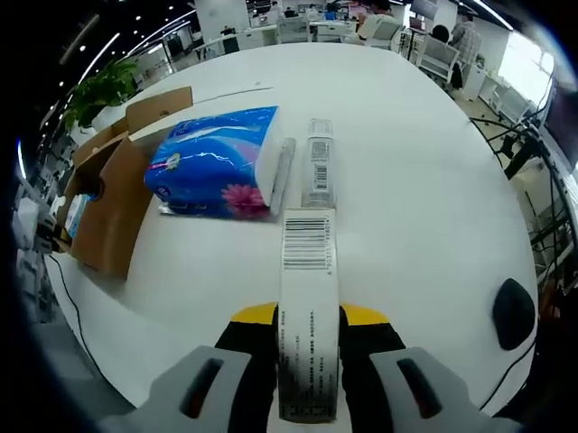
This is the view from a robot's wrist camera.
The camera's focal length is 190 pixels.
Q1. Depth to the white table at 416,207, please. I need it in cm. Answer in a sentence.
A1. The distance between the lens and the white table at 416,207 is 16.9 centimeters.

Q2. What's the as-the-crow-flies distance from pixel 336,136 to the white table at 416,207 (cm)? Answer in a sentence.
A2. The direct distance between pixel 336,136 and the white table at 416,207 works out to 12.9 centimeters.

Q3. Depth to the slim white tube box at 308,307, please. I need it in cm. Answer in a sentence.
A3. Looking through the camera, the slim white tube box at 308,307 is about 8.5 centimeters away.

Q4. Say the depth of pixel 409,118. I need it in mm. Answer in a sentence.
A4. Relative to the camera, pixel 409,118 sits at a depth of 244 millimeters.

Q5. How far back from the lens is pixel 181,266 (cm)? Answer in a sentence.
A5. From the viewpoint of this photo, pixel 181,266 is 15.5 centimeters away.

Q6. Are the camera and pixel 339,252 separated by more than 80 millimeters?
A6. Yes.

